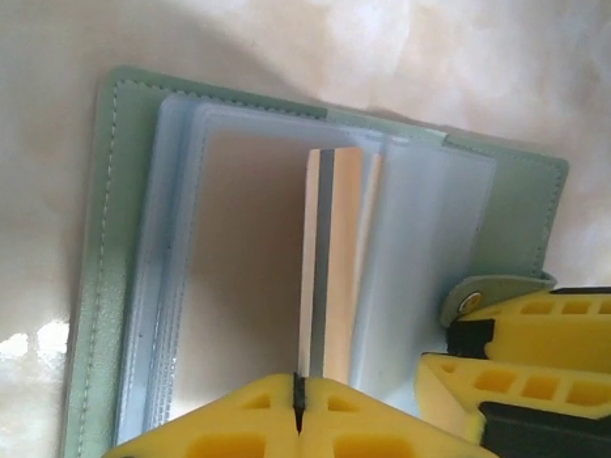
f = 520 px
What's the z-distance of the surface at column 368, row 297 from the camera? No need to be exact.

0.16 metres

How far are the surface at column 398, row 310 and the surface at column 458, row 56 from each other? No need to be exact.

0.08 metres

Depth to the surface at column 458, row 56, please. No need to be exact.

0.16 metres

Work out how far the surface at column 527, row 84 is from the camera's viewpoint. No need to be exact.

0.18 metres

